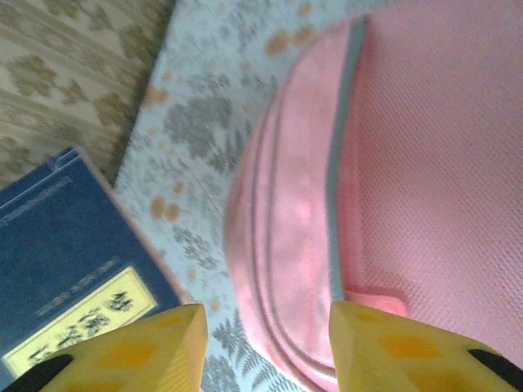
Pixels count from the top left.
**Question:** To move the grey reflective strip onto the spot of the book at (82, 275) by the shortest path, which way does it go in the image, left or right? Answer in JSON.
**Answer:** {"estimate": "left"}

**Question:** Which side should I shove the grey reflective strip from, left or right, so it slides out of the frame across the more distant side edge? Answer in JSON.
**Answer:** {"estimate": "right"}

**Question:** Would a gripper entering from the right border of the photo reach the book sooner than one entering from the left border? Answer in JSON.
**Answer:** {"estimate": "no"}

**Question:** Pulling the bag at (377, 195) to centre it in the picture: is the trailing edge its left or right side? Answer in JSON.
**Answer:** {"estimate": "right"}

